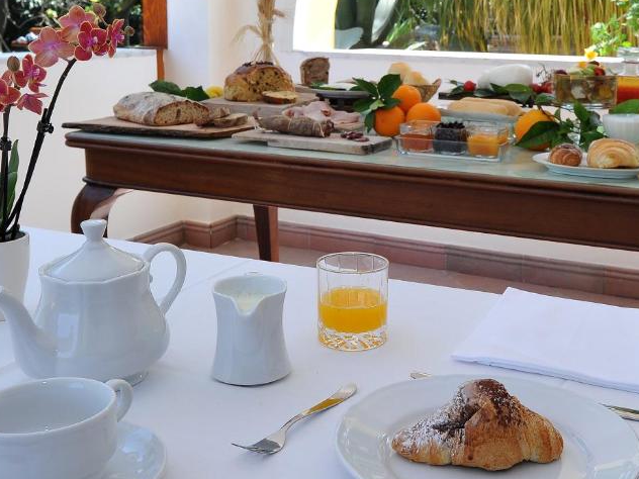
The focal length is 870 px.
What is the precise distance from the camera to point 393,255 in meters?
3.76

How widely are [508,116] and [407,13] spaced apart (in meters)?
2.53

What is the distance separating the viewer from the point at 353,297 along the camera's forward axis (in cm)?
100

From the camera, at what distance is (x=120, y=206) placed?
3647 mm

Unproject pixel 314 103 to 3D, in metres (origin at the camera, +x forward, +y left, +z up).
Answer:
(2.02, 0.01, 0.31)

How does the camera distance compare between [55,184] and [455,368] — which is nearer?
[455,368]

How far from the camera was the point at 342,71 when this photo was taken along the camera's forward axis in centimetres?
375

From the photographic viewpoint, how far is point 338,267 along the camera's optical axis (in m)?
1.05

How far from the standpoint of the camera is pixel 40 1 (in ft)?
16.6

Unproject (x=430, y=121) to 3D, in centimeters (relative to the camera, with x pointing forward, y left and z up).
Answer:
(182, -23, 25)

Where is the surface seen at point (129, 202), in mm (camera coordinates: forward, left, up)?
(3709, 797, 155)

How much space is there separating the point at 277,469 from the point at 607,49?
3.30 metres

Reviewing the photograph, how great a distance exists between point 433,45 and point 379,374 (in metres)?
3.56

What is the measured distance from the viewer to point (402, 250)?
374cm

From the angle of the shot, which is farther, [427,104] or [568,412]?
[427,104]

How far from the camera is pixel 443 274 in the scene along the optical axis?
3.62 m

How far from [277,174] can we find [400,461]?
1193 millimetres

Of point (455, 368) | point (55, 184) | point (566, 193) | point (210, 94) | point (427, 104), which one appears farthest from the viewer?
point (55, 184)

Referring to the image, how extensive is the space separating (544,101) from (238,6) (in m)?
2.13

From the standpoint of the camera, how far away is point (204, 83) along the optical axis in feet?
12.3

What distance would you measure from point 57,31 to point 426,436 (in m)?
0.57

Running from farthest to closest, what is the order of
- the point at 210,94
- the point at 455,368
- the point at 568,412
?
the point at 210,94
the point at 455,368
the point at 568,412
